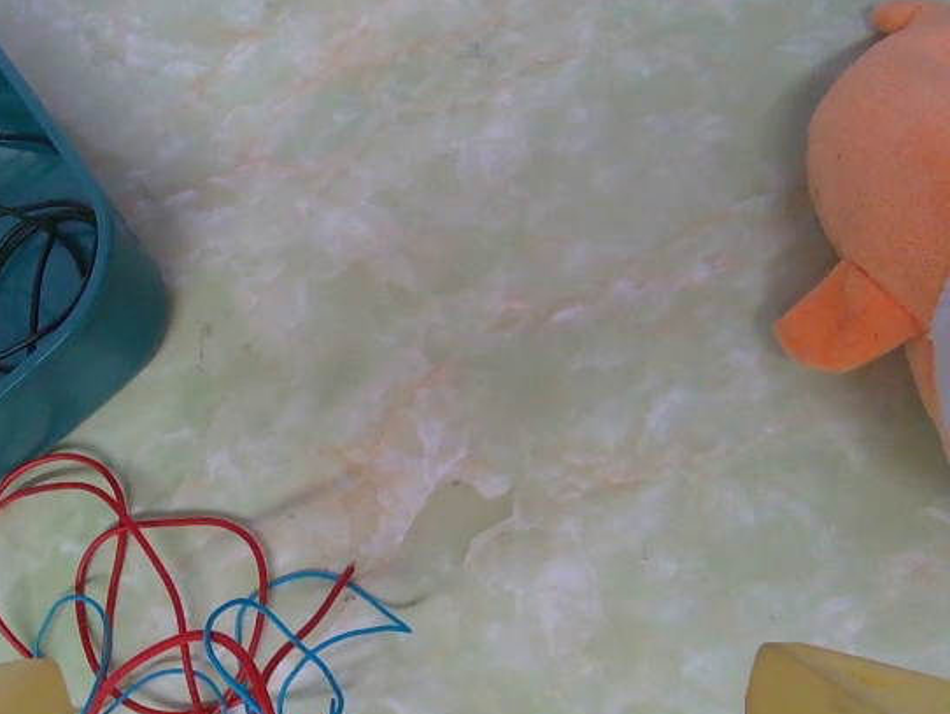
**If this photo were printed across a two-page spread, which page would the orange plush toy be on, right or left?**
right

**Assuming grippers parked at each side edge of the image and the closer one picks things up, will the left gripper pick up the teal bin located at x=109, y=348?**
yes

